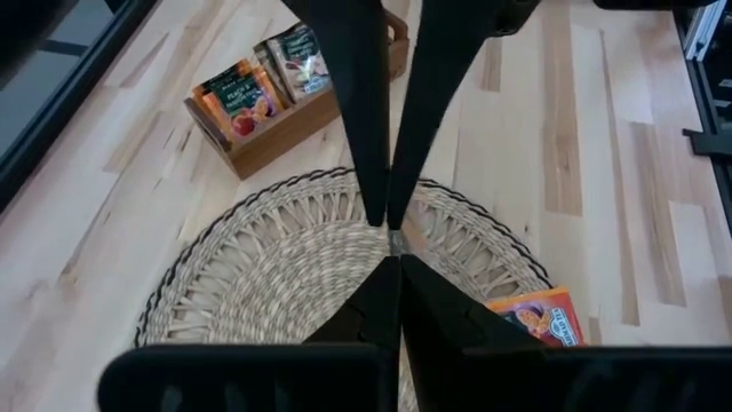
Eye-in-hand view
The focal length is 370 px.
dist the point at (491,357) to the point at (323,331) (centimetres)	2.9
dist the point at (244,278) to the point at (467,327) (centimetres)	30.3
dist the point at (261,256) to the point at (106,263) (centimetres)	14.8
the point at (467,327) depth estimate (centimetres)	6.4
